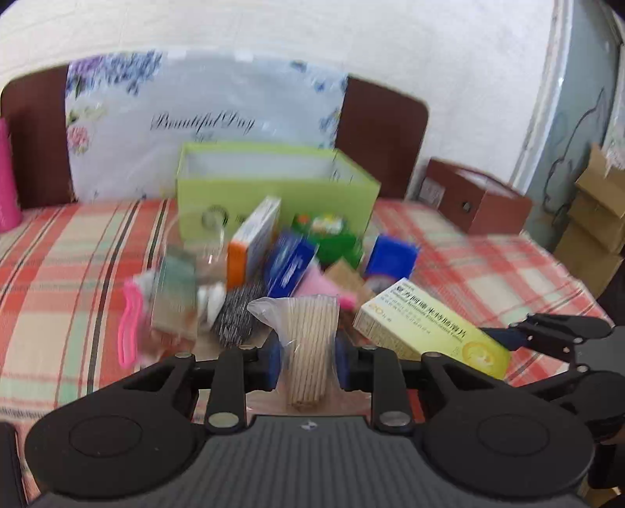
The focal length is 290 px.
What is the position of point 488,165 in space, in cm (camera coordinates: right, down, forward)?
(54.3, -29.6, 71.3)

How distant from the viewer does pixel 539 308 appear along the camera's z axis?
1.334 ft

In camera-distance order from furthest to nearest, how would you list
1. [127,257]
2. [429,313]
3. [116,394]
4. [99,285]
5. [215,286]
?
[127,257], [99,285], [215,286], [429,313], [116,394]

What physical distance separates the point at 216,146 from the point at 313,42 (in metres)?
0.25

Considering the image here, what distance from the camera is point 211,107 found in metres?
0.40

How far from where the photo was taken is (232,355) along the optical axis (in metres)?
0.10

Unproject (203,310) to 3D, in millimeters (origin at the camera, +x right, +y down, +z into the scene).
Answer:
(-92, 40, 243)

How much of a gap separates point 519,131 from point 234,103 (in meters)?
0.85

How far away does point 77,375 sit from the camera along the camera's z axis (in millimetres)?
178

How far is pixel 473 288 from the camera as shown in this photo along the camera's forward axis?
41.2 centimetres

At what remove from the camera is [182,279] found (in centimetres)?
25.7

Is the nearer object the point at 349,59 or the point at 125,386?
the point at 125,386

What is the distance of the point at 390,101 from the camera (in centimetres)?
49.0

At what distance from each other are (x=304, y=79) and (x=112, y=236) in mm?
388

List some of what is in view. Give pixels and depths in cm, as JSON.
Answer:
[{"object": "yellow medicine box", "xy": [430, 328], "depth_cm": 19.6}, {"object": "plaid worktop", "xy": [70, 250], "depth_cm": 29.0}]

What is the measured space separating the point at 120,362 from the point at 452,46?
0.78 meters

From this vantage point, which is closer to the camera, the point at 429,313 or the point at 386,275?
the point at 429,313

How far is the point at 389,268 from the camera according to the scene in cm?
34.2
